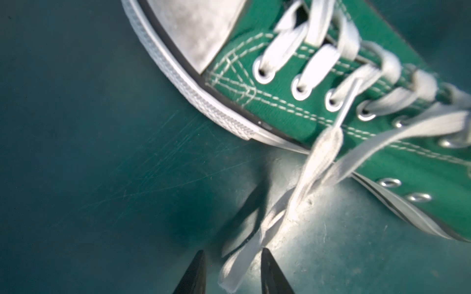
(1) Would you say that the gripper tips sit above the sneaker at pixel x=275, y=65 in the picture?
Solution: Nope
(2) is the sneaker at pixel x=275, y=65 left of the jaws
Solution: Nope
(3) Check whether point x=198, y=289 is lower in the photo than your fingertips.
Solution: Yep
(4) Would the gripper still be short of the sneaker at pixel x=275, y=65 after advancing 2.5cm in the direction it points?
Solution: Nope
